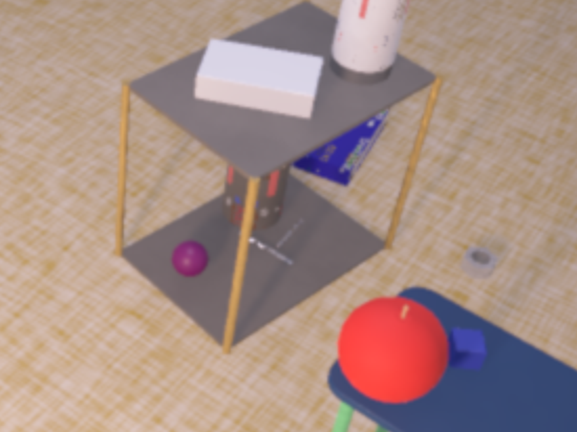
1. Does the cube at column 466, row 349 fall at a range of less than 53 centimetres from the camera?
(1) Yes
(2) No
2
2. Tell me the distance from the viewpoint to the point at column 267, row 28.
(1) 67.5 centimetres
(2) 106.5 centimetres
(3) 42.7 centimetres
2
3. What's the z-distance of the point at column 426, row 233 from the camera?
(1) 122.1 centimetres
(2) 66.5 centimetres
1
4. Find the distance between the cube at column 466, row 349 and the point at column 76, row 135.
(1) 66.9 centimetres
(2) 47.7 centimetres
1
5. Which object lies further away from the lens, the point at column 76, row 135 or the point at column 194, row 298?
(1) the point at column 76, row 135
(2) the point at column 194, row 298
1
